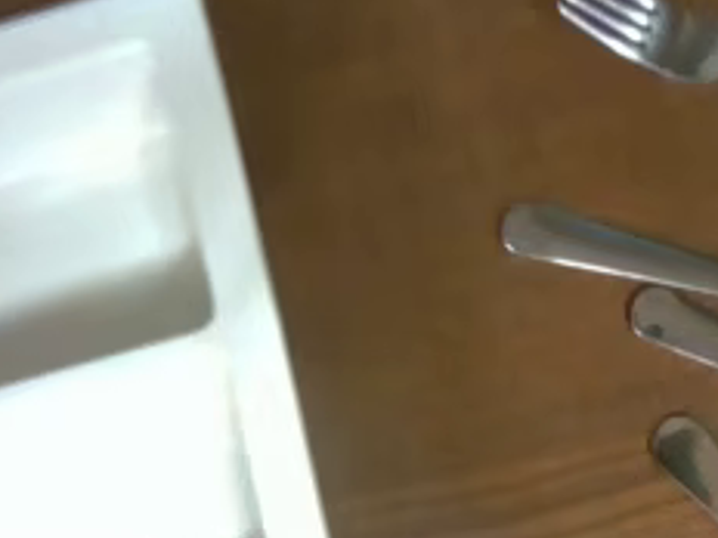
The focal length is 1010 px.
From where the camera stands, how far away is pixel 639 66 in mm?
344

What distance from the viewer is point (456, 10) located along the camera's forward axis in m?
0.37

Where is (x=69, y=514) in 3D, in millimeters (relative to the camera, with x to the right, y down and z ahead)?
(-96, 86, 379)

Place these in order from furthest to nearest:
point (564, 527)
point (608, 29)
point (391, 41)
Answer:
point (391, 41) > point (608, 29) > point (564, 527)

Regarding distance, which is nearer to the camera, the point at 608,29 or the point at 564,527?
the point at 564,527

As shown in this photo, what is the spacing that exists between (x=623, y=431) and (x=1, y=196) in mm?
242

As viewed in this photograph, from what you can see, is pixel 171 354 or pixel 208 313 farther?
pixel 208 313

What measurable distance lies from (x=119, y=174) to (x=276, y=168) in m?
0.06

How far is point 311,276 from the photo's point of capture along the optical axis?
367 millimetres

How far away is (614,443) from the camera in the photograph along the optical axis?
326 mm

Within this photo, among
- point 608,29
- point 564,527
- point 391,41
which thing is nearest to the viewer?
point 564,527

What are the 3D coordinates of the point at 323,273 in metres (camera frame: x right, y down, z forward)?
(-0.010, 0.002, 0.366)

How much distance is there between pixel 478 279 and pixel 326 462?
0.266ft

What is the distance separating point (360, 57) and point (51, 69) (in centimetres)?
10.0

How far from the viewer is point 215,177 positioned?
328 mm

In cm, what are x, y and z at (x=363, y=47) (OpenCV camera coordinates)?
(0.4, -8.0, 37.5)

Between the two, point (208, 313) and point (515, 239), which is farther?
point (208, 313)

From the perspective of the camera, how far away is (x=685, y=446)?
31.8 centimetres

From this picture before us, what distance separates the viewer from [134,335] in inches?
15.02

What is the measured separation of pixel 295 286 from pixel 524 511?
0.11m

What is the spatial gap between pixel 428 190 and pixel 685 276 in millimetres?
95

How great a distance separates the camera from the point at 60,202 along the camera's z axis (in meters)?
0.40

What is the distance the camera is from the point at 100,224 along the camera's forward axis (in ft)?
1.29
